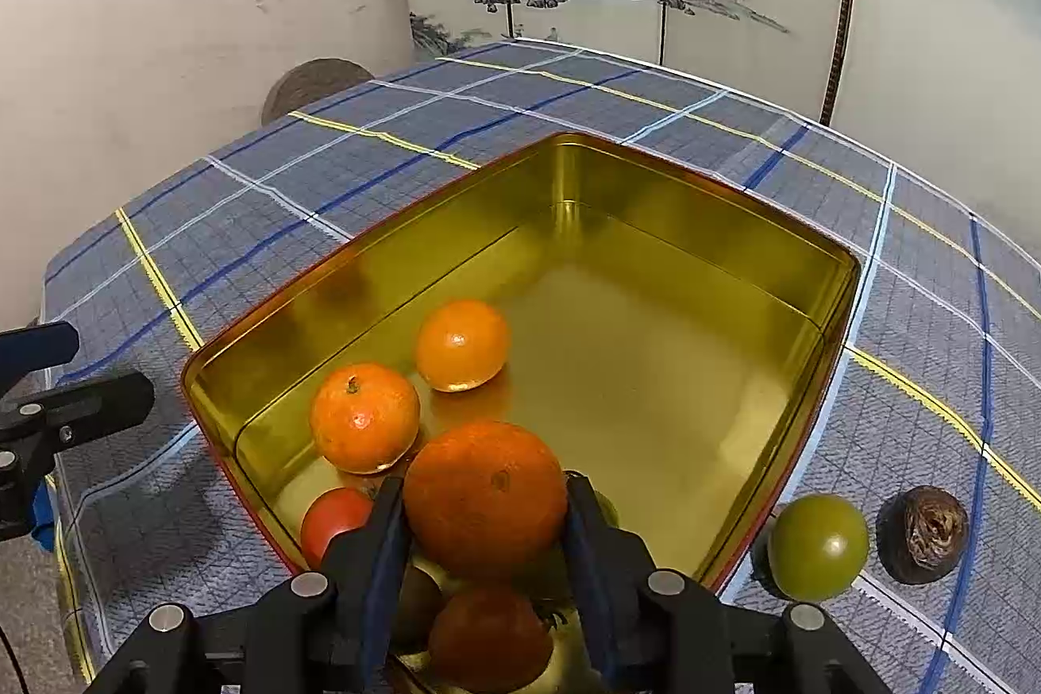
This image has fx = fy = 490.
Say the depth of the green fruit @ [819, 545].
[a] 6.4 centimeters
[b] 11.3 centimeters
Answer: b
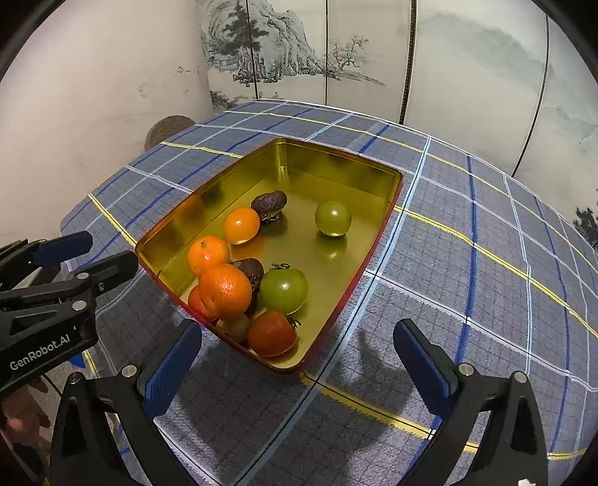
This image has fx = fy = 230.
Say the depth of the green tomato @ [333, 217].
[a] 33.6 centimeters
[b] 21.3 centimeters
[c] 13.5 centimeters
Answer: b
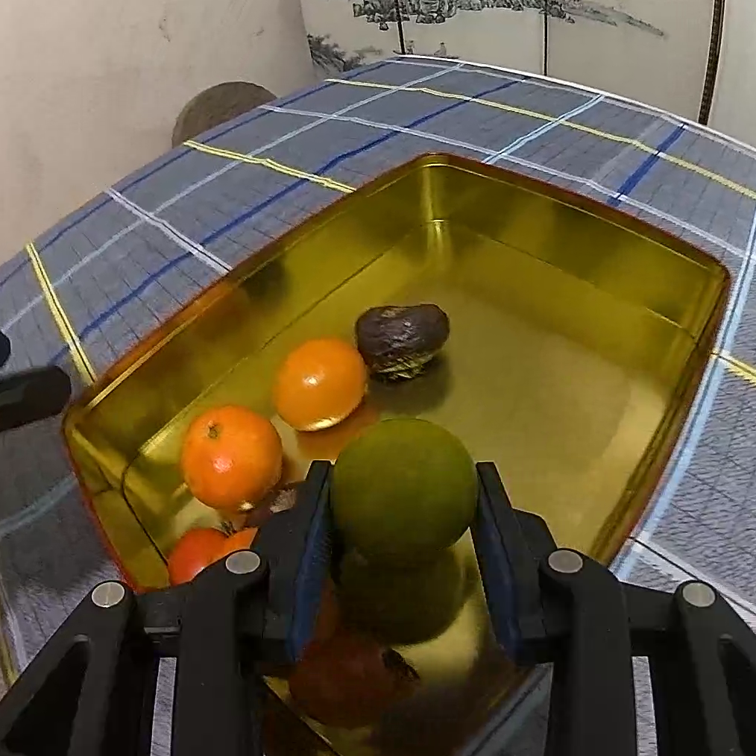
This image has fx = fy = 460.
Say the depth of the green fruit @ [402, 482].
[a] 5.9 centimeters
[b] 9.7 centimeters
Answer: b
